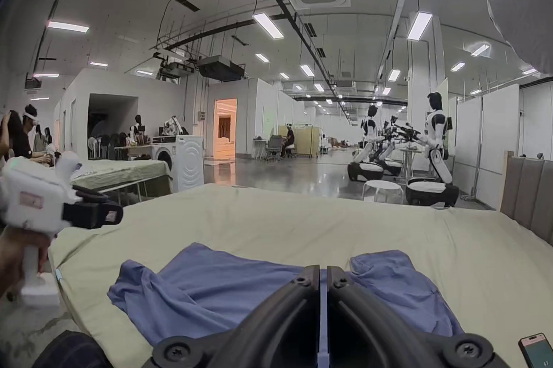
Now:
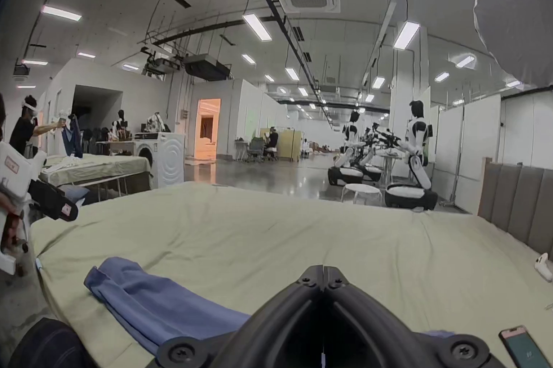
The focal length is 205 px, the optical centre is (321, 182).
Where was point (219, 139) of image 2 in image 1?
[238, 138]
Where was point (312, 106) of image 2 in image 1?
[329, 101]
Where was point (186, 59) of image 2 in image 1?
[200, 61]
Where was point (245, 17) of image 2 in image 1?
[255, 16]
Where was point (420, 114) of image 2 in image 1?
[438, 106]
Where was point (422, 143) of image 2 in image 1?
[442, 137]
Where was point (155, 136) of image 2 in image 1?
[173, 139]
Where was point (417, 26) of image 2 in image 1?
[429, 15]
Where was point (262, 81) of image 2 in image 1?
[277, 79]
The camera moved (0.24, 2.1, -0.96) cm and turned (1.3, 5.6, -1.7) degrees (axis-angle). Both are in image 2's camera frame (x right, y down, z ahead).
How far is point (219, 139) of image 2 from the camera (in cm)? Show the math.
Match in image 1: (238, 138)
Lens distortion: too large to triangulate
Depth by eye ≈ 714.6 cm
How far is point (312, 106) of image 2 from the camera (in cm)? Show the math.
Match in image 1: (329, 101)
Lens distortion: small
With the camera's turn undone = (329, 101) rotated by (-1.3, -5.6, 1.7) degrees = (311, 106)
Disparity in x = 311 − 312 = -1 px, too small to triangulate
Depth by eye ≈ 830.7 cm
